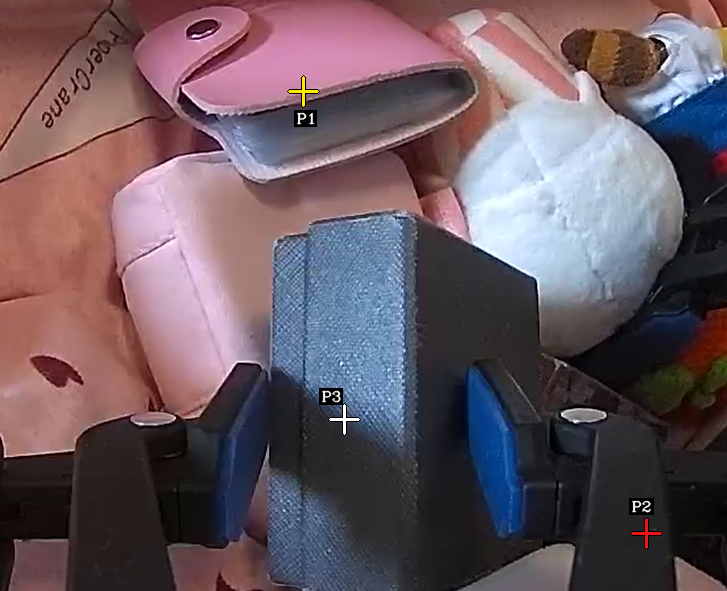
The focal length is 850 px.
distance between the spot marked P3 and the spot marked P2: 7.3 centimetres
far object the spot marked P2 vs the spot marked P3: The spot marked P3
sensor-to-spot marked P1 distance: 21.5 centimetres
